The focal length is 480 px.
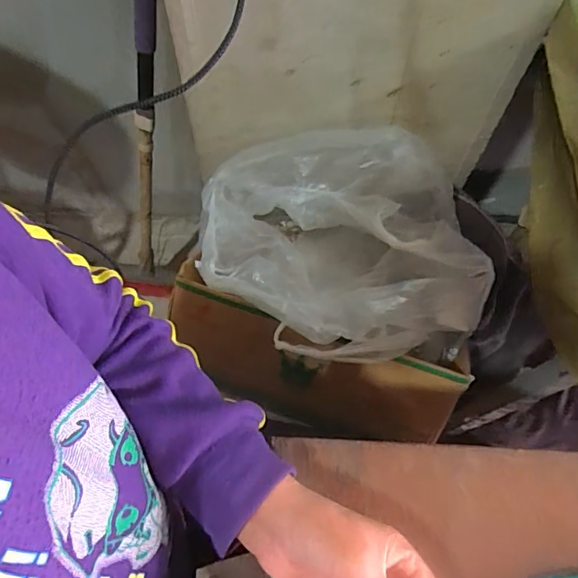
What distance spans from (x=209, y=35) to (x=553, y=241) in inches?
18.84

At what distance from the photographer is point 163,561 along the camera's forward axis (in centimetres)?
33.0

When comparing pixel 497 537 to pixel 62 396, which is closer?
pixel 62 396

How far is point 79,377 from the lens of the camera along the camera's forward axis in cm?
26.0

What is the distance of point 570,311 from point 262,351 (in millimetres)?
378

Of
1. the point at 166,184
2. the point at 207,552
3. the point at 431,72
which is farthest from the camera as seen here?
the point at 166,184

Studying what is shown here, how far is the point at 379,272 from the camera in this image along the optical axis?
0.676 meters

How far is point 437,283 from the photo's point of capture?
1.867 ft

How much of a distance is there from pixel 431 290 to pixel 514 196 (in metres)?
0.795

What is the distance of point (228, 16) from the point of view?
52.5cm

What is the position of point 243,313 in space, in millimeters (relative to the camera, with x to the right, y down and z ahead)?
(-62, 33, 662)

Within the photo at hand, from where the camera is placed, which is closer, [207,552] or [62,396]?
[62,396]

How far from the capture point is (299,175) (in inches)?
26.57

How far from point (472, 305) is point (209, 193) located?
40.0cm

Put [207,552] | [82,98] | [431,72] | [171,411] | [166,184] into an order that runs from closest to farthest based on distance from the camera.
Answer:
[171,411] → [207,552] → [431,72] → [82,98] → [166,184]

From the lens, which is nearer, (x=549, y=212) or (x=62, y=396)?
(x=62, y=396)

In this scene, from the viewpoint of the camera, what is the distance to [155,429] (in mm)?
315

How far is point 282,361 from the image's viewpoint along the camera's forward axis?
67.4cm

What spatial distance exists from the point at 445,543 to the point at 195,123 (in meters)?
0.582

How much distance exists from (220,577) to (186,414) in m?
0.347

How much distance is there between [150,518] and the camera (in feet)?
1.000

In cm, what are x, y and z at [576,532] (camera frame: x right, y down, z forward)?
(21.1, 17.8, 35.5)

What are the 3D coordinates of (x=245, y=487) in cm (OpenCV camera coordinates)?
(-2.7, 12.6, 30.8)
